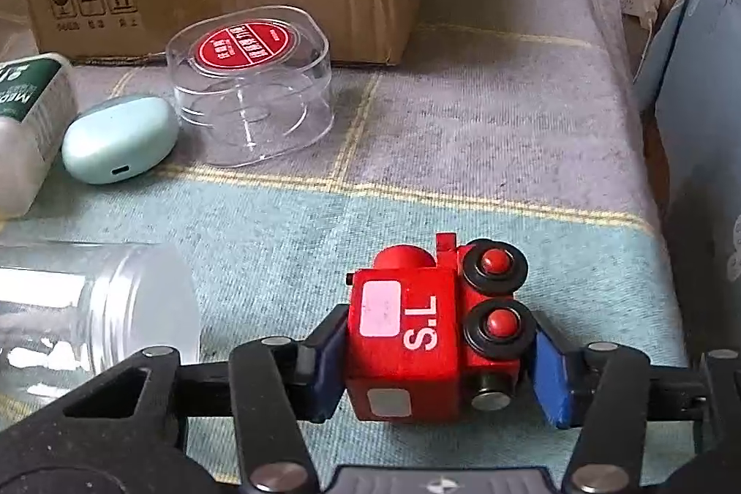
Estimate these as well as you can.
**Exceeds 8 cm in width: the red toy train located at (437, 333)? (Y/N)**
N

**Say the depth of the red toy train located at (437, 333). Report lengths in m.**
approximately 0.121 m

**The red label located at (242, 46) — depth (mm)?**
approximately 227 mm

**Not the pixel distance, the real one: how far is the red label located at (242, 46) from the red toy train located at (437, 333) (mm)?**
approximately 169 mm

